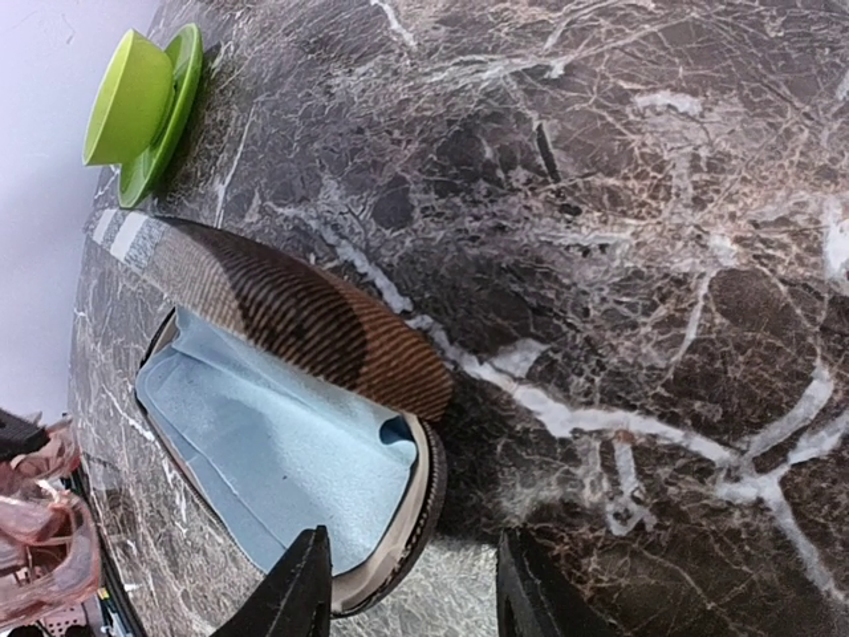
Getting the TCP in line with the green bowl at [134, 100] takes 19.2 cm left and 11.7 cm up.
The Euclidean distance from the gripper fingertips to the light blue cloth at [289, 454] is 4.8 cm.
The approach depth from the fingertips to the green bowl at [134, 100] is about 22.6 cm.
